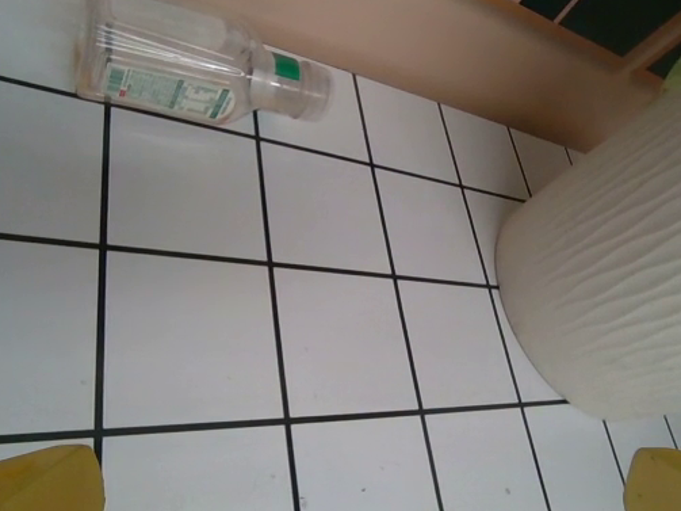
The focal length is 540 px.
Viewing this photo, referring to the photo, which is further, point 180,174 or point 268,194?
point 268,194

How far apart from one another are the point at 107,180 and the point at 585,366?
350 mm

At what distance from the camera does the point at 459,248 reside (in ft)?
1.477

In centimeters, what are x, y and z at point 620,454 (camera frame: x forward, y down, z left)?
(43.9, 16.9, -23.9)

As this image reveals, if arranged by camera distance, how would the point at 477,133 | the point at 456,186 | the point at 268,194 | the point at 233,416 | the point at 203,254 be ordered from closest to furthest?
the point at 233,416, the point at 203,254, the point at 268,194, the point at 456,186, the point at 477,133

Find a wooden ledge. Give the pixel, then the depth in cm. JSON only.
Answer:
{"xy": [467, 31], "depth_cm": 47.3}

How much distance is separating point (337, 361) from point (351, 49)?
274 millimetres

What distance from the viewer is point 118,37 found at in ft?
1.030

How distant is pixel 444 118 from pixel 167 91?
0.938 ft

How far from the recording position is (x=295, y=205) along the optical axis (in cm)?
38.0

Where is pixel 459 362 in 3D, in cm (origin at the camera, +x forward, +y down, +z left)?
(39.3, 7.9, -8.9)

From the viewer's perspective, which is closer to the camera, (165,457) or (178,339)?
(165,457)

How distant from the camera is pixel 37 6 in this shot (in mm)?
343

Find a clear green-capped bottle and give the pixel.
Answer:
[196, 65]

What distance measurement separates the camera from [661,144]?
345 mm

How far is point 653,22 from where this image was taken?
1.648ft

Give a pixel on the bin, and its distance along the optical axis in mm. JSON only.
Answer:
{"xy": [657, 263], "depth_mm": 329}

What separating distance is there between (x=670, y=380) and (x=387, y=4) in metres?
0.349

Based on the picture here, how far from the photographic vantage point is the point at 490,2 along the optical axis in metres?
0.451

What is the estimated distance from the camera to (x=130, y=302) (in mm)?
290
